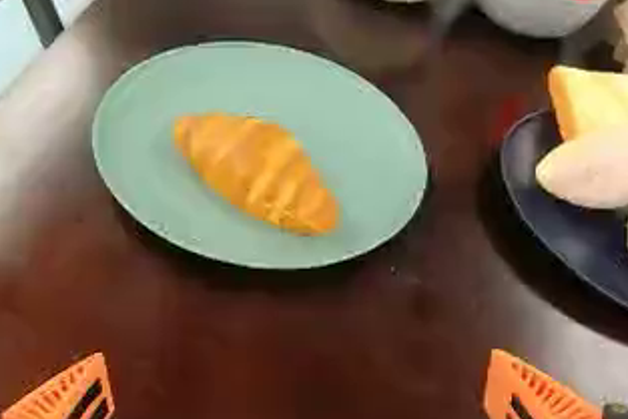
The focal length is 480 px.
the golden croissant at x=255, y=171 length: 0.136 m
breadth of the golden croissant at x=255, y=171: 0.067 m
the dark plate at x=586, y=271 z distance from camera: 0.366 m
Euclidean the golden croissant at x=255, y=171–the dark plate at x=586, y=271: 0.262 m
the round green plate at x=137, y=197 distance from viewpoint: 0.325 m
